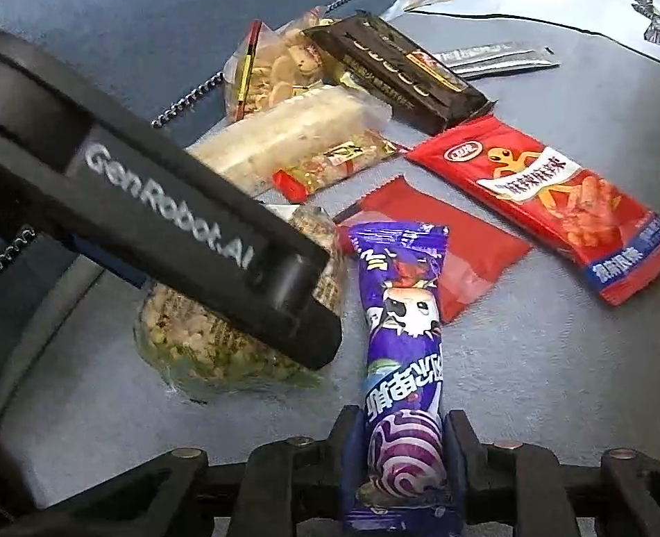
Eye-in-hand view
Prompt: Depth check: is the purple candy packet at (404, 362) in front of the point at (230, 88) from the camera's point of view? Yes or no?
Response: Yes.

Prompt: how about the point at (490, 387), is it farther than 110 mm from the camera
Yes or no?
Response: Yes.

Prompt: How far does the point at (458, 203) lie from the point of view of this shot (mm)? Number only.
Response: 245

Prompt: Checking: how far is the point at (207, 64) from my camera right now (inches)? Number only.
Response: 12.1

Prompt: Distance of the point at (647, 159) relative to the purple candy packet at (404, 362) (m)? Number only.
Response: 0.212

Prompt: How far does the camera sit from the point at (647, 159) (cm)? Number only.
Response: 25.1

